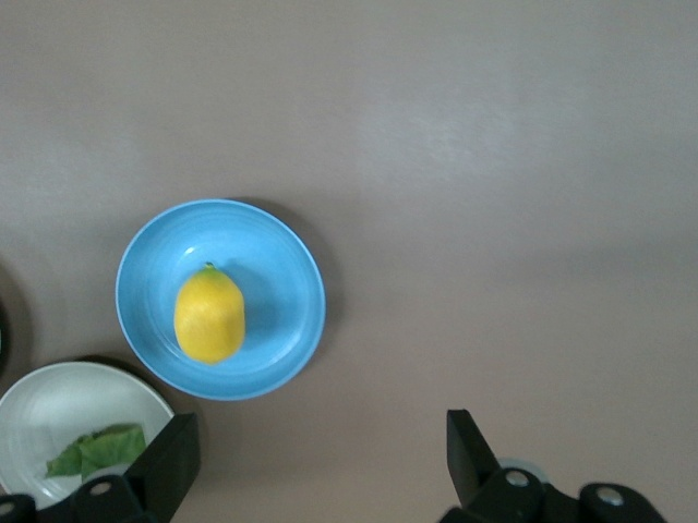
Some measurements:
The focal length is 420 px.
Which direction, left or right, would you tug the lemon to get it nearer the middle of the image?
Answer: right
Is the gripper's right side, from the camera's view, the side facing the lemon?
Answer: no
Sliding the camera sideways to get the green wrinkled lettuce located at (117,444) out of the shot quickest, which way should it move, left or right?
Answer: right
